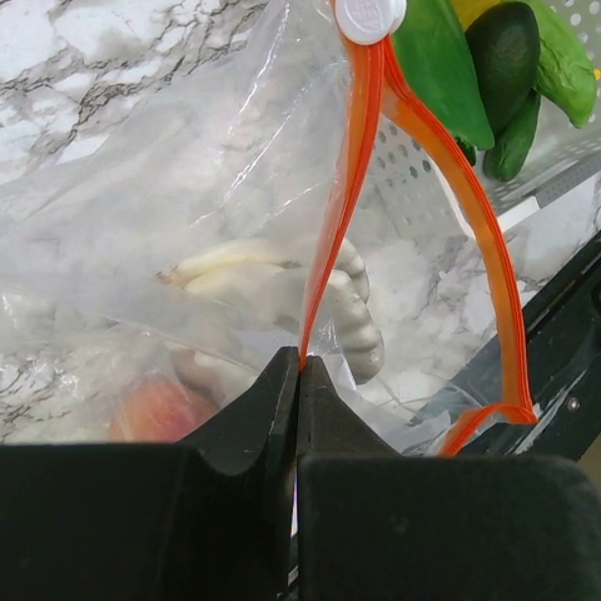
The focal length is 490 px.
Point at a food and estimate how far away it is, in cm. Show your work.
Position in the image: (503, 163)
Opposite edges: (492, 177), (539, 109)
Size in the image = √((539 − 492)² + (177 − 109)²) = 83 px
Physical size ≈ 6.6 cm
Distance = focal length × physical size / size in the image = 490 × 6.6 / 83 = 39.0 cm
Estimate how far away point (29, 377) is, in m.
0.28
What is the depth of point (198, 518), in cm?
4.4
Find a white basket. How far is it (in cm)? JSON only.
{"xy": [567, 155], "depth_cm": 37.9}
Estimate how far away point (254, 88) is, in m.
0.33
